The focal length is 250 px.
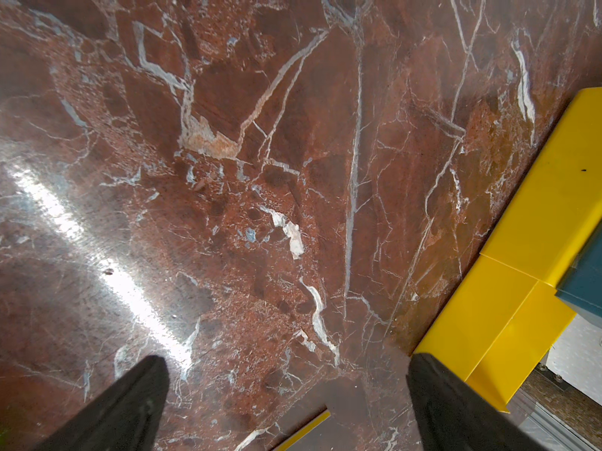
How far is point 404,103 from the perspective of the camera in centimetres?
20.8

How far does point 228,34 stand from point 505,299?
352 millimetres

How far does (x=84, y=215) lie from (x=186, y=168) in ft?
0.195

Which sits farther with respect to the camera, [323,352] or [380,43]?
[323,352]

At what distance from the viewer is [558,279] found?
0.876 ft

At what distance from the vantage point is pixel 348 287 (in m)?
0.249

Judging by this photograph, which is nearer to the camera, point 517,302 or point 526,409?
point 517,302

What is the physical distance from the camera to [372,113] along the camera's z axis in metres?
0.197

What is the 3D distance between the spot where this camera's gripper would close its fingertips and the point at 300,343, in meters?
0.159

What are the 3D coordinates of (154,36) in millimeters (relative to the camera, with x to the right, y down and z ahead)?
(-75, -90, 123)

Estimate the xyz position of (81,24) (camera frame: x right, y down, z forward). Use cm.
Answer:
(-10.1, -8.7, 11.0)

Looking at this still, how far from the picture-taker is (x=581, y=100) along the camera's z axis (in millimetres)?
296

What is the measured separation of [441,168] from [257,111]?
189mm

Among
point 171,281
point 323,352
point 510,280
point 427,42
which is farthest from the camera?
point 510,280

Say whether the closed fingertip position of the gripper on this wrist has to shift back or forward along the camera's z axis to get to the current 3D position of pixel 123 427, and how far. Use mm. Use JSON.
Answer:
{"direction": "back", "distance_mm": 24}

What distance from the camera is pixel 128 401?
0.072 m

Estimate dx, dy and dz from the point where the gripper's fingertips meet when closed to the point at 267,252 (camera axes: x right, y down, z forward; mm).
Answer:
(-21, -30, 99)

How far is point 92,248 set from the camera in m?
0.140

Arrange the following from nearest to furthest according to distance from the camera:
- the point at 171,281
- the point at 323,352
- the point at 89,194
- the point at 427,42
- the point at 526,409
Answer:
1. the point at 89,194
2. the point at 171,281
3. the point at 427,42
4. the point at 323,352
5. the point at 526,409

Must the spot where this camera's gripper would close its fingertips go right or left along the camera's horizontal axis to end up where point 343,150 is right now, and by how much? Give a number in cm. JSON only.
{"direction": "right", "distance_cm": 3.8}

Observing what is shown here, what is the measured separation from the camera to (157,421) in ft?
0.291

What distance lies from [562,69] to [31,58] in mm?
447

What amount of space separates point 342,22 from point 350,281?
0.633 ft

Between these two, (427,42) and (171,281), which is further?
(427,42)

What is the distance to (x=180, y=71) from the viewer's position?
133mm

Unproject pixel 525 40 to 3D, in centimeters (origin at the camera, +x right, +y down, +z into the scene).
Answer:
(20.7, -16.1, 24.6)

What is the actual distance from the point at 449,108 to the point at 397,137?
0.060 metres
